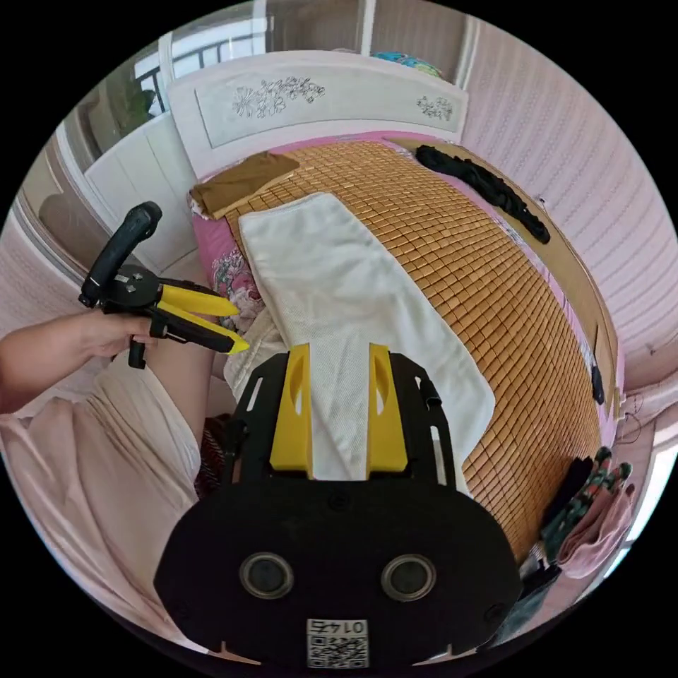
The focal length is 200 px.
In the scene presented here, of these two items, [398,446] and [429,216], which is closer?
[398,446]

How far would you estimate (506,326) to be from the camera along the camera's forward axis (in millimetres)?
331

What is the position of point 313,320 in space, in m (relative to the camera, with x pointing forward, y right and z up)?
(0.290, -0.041, 0.037)

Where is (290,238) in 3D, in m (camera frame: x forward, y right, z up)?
(0.336, -0.095, 0.203)

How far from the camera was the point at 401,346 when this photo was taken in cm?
28.0

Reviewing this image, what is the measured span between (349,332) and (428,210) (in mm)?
436

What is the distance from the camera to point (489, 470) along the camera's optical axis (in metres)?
0.238

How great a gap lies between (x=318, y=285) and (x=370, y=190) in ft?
1.233

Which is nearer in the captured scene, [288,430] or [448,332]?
[288,430]

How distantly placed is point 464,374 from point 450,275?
0.211m

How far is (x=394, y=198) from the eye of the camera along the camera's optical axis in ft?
1.428

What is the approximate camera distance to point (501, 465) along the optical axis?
9.50 inches

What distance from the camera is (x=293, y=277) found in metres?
0.308

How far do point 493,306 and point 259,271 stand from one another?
466 mm

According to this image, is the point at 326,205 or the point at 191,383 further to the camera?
the point at 326,205

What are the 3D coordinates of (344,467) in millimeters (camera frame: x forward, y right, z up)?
(236, 5, -163)

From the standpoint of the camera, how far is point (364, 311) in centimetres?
29.1

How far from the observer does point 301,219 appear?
0.356 meters

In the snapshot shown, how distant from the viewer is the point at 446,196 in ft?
1.581

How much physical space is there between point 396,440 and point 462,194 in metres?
0.840

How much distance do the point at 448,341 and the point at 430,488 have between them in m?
0.287

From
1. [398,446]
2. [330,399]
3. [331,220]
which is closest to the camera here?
[398,446]

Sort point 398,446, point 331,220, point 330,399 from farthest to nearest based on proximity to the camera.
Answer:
point 331,220, point 330,399, point 398,446
